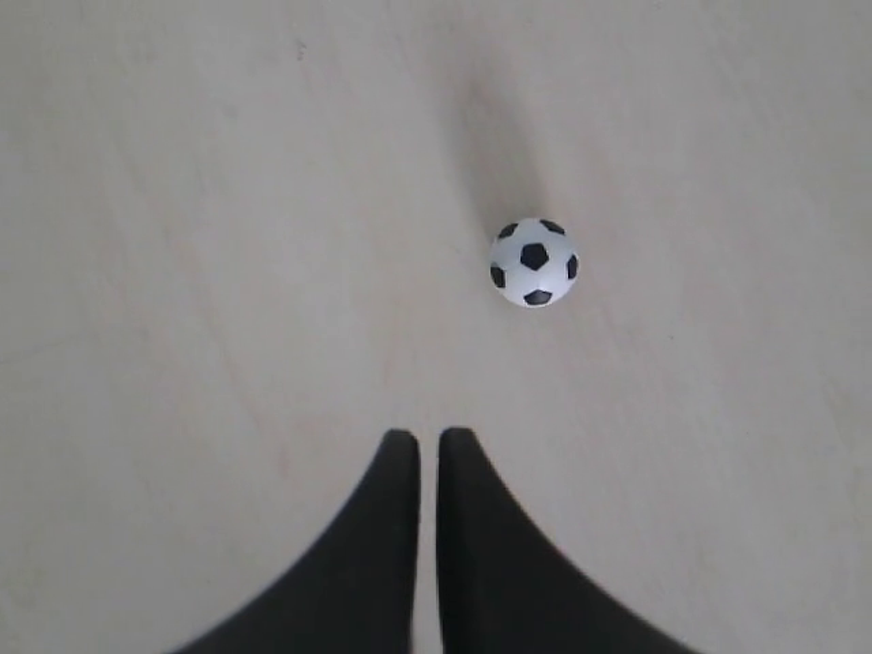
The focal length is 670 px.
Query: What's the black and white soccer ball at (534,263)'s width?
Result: 1.3 inches
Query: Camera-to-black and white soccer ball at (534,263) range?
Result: 9.8 inches
